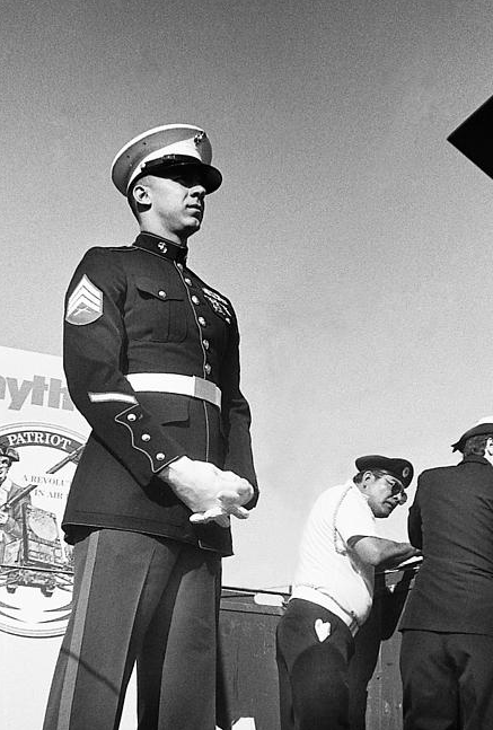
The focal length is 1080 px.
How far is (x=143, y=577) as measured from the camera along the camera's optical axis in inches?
76.8

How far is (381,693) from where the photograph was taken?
11.2 feet

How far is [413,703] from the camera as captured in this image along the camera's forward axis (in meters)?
3.01

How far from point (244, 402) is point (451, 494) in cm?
109

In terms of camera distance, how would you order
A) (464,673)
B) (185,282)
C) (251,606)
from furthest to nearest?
(251,606) > (464,673) > (185,282)

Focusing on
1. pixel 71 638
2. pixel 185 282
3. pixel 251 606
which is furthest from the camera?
pixel 251 606

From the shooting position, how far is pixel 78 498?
2.03 m

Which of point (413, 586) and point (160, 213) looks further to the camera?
point (413, 586)

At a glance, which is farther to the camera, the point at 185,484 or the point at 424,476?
the point at 424,476

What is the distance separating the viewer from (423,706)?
2.97 metres

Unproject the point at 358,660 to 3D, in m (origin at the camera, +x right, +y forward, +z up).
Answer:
(0.37, 3.48, -0.97)

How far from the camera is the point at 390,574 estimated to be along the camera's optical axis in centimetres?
351

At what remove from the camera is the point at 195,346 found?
218 centimetres

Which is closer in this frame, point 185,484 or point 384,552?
point 185,484

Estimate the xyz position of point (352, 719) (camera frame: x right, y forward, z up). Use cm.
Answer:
(34, 338, -113)

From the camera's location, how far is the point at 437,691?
9.71 ft

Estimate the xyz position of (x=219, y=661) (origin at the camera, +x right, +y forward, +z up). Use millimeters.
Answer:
(-52, 2028, -564)

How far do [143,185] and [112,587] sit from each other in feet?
2.98

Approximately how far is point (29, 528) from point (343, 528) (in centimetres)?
100

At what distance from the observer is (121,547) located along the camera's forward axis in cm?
196

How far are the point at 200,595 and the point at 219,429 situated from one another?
347mm

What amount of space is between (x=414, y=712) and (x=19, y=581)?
3.85 feet

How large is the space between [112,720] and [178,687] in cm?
14
